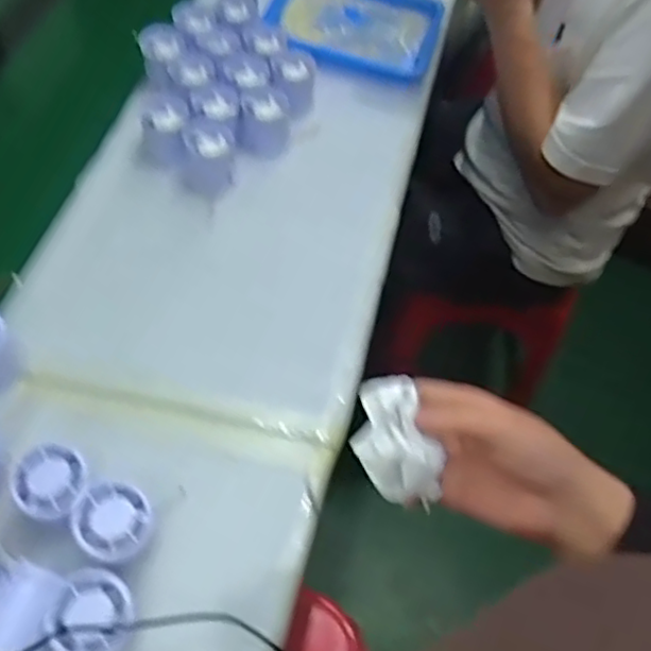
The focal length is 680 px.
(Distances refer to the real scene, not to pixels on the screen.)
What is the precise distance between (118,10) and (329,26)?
82.7 centimetres

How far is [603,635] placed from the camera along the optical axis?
0.228 m

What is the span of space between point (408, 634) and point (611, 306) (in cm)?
86.7

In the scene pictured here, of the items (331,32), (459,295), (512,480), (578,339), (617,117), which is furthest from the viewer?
(578,339)

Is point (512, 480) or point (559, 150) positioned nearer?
point (512, 480)

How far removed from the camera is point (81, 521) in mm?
476

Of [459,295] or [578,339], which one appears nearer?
[459,295]

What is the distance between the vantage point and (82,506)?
0.480 metres

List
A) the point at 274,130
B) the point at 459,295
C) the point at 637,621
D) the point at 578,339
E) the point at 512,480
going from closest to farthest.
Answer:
the point at 637,621 < the point at 512,480 < the point at 274,130 < the point at 459,295 < the point at 578,339

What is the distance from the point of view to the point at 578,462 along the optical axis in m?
0.357

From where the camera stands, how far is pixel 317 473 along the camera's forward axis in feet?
1.924

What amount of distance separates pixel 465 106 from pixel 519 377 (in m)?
0.674

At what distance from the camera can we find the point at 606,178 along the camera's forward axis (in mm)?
752

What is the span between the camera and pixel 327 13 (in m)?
0.887

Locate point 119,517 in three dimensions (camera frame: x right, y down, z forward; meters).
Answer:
(-0.148, 0.138, 0.483)

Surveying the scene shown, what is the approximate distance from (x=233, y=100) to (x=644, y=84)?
1.364 feet

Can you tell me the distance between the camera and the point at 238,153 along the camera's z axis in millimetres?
739

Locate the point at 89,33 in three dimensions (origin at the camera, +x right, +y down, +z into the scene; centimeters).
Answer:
(-53.7, -66.5, 152.7)

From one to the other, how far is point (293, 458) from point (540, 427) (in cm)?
26.9

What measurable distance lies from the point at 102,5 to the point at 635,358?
1.433m

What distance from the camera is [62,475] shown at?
1.627 ft

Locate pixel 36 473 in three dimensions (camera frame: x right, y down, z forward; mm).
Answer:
(-213, 109, 496)

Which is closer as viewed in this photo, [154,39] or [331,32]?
[154,39]
